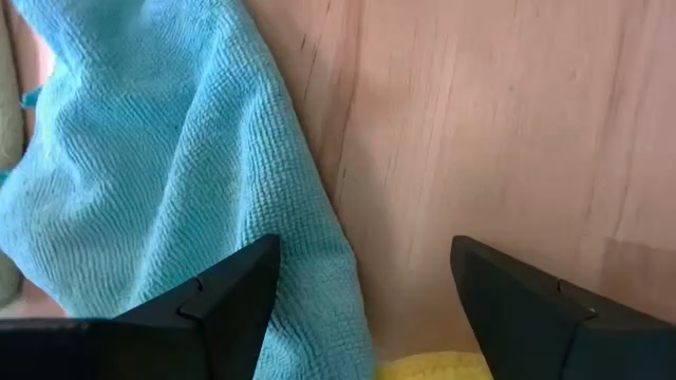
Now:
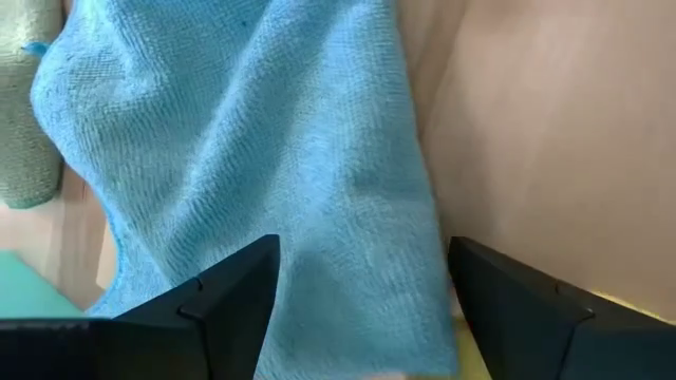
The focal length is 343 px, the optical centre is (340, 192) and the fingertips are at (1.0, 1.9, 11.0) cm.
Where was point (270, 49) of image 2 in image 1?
[193, 145]
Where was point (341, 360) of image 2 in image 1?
out of view
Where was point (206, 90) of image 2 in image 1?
[147, 190]
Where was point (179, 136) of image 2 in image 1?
[128, 235]
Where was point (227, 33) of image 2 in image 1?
[161, 138]
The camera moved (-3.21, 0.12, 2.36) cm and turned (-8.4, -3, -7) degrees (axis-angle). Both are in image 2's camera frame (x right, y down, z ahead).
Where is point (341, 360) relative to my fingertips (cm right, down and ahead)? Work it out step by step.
Match in image 1: out of view, so can't triangulate
Depth by eye ≈ 10.1 cm
Right of the camera = (x - centre x) × depth / focal length = (341 - 340) × 10.1 / 343 = 0.0 cm
Down from the camera = (y - centre y) × depth / focal length = (360 - 192) × 10.1 / 343 = 4.9 cm
Offset = (right, down, depth) - fingertips = (0.0, 4.9, 10.1) - (1.0, 1.9, 11.0) = (-1.0, 3.0, -0.9) cm
Would the fingertips close on that exact spot? no
